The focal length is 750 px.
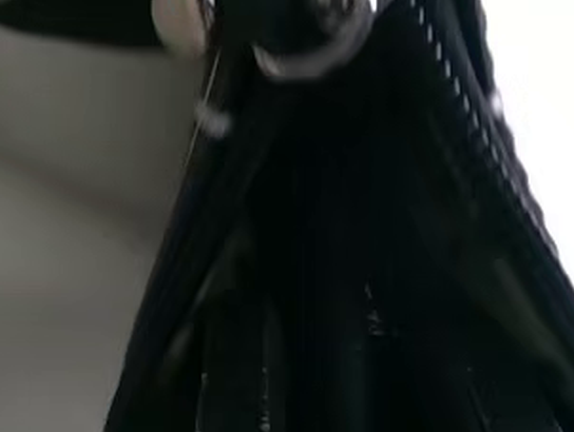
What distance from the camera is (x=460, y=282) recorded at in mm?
70

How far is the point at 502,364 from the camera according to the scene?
0.223 ft

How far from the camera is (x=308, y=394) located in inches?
2.81

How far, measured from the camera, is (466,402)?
0.211 feet

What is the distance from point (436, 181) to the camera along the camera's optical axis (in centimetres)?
6.9

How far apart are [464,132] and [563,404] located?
0.026 m

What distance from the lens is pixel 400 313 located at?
73 mm

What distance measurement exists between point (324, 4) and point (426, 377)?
1.36 inches

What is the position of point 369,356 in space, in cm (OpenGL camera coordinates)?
(0.8, -1.4, -7.2)

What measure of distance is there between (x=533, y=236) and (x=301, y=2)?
2.9cm

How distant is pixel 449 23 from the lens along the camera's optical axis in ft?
0.222

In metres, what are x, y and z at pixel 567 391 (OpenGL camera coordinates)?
(0.025, -0.016, -0.067)

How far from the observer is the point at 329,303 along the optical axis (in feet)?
0.239

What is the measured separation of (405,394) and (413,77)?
0.097ft

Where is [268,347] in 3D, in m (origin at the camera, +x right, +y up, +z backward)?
(-0.002, -0.012, -0.068)

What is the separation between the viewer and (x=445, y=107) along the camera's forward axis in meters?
0.067
